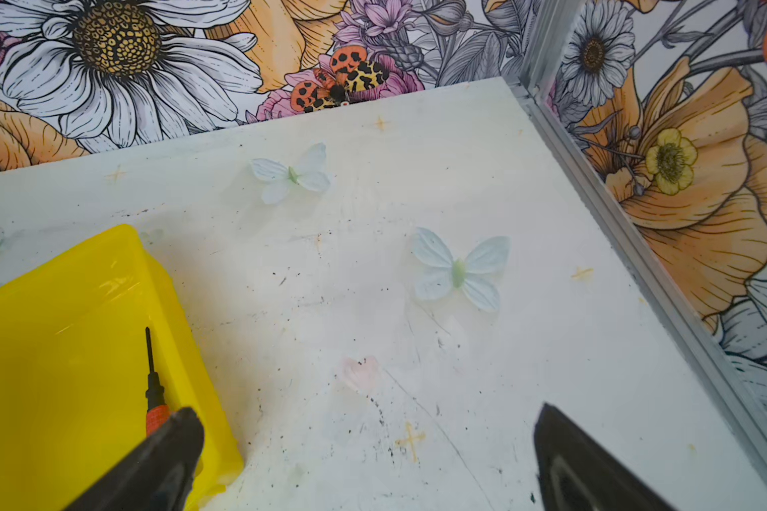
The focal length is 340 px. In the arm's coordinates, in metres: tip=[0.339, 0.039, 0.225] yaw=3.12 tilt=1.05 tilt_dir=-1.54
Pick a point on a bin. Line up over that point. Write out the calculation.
Bin: pixel (23, 383)
Going straight down, the gripper lands at: (386, 452)
Gap right in the image ≈ -0.348 m
Gap up in the image ≈ 0.055 m
Image right, in the arm's axes = (cos(yaw), sin(yaw)) = (cos(3.12), sin(3.12)) = (-1.000, 0.022)
Image up, in the arm's axes = (-sin(yaw), cos(yaw)) = (-0.022, -1.000)
Move = gap right * image right + gap up * image up = -0.348 * (-1.000, 0.022) + 0.055 * (-0.022, -1.000) = (0.347, -0.063) m
Goal = tip + move = (0.339, 0.039) + (0.347, -0.063) = (0.686, -0.024) m
Distance to move = sqrt(0.347^2 + (-0.063)^2) = 0.353 m
Lined up to begin with (within 0.02 m)? 0.353 >= 0.02, so no
